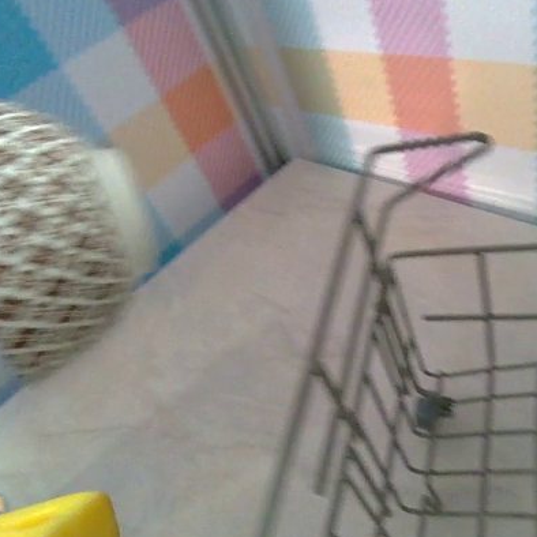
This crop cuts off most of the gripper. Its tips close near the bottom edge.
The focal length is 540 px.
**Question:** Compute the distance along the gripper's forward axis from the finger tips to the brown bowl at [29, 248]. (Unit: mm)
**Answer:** Approx. 96 mm.

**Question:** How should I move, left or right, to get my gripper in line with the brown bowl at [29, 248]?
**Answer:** Left.

